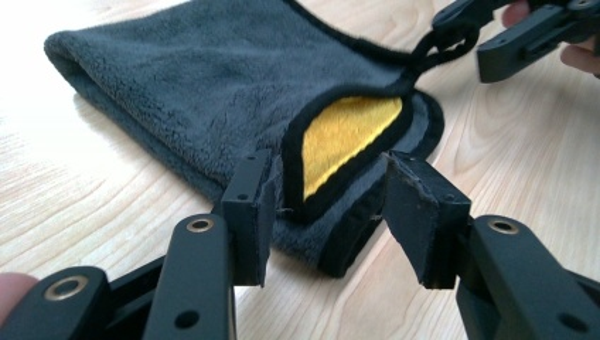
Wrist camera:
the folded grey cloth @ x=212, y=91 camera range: 6.7 in
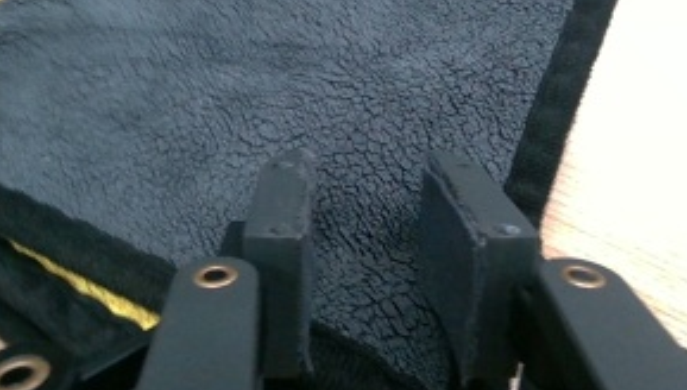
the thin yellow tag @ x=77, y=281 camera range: 4.0 in
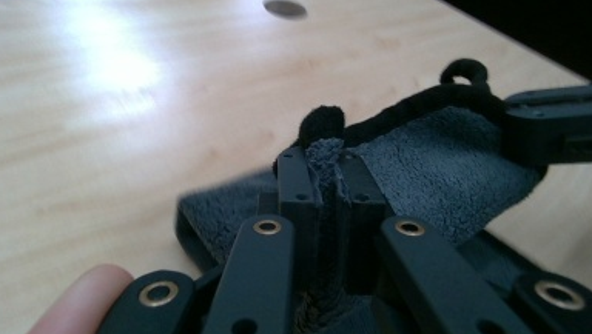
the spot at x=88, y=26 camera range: 11.0 in
